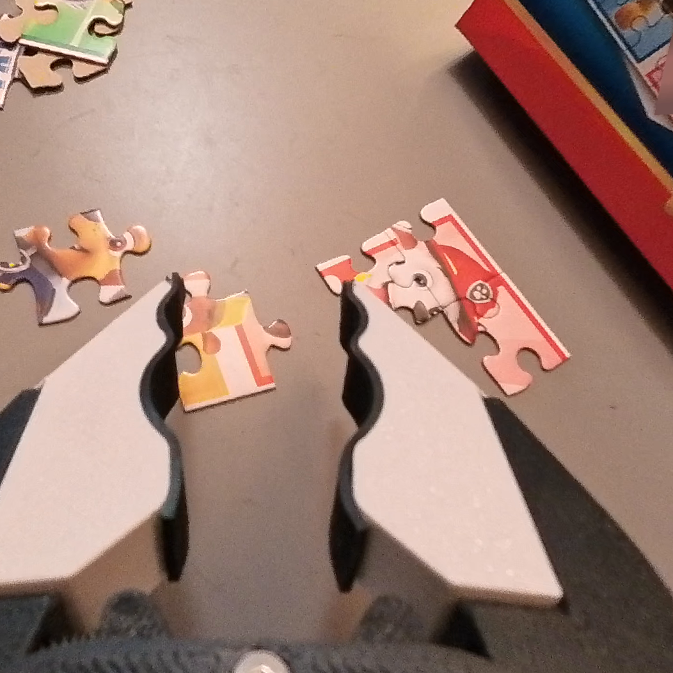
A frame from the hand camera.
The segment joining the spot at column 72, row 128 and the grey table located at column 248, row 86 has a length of 7.8 cm.
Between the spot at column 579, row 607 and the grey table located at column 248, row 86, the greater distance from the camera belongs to the grey table located at column 248, row 86.
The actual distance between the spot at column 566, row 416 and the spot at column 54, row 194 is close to 20.8 cm.
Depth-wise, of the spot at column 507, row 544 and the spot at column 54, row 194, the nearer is the spot at column 507, row 544.
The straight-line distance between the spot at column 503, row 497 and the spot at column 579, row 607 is 1.6 cm.
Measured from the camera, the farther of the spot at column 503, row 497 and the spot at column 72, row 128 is the spot at column 72, row 128.
